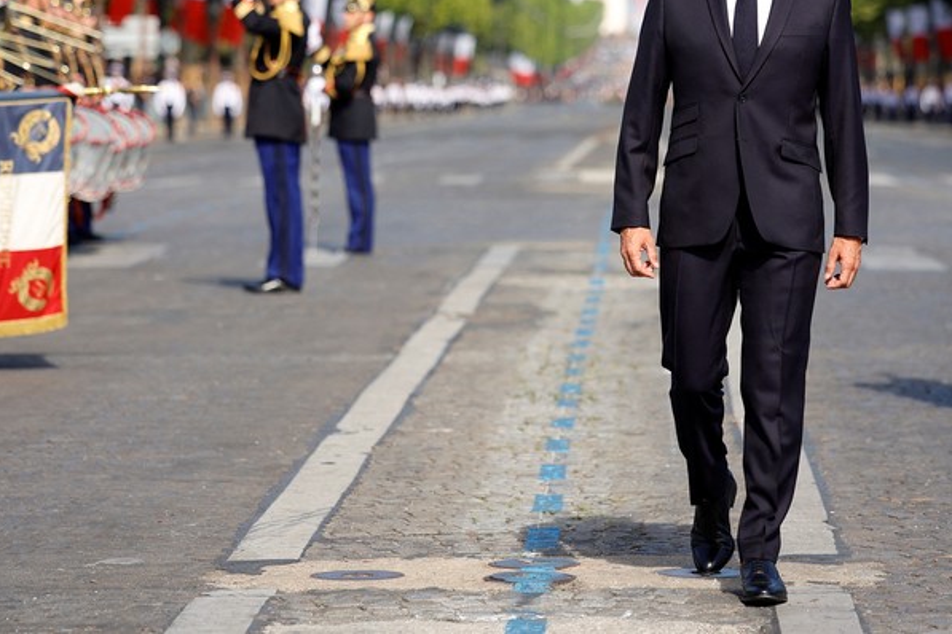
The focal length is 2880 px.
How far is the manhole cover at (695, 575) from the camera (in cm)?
786.7
